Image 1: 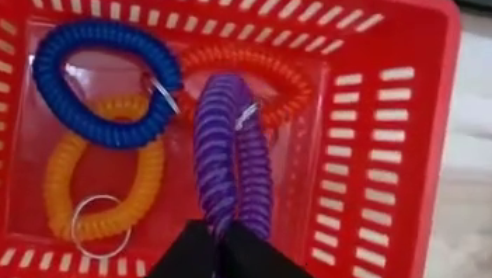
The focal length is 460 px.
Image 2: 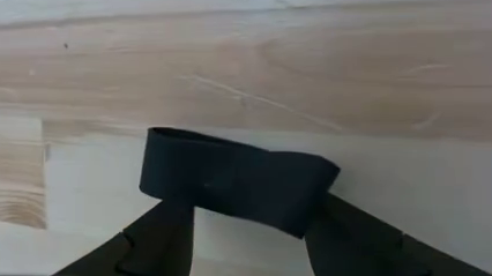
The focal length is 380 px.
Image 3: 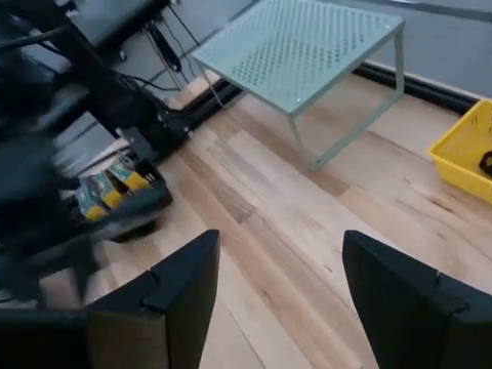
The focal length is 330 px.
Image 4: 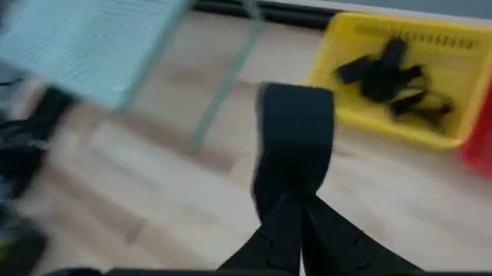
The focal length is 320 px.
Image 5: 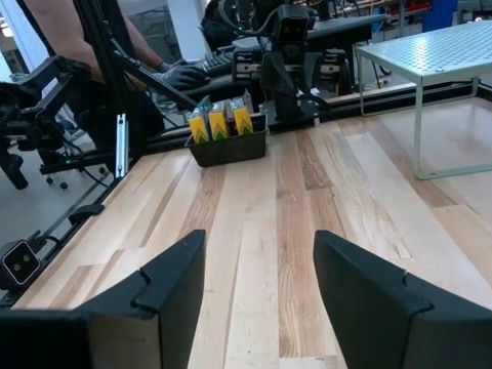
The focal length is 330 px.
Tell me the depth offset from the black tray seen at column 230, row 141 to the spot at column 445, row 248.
-27.9 centimetres
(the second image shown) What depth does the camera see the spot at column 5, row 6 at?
12.4 centimetres
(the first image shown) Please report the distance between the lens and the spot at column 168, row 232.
17.7 centimetres
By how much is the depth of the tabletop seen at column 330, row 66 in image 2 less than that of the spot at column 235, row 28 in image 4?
38.1 centimetres
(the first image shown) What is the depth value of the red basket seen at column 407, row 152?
15.3 centimetres
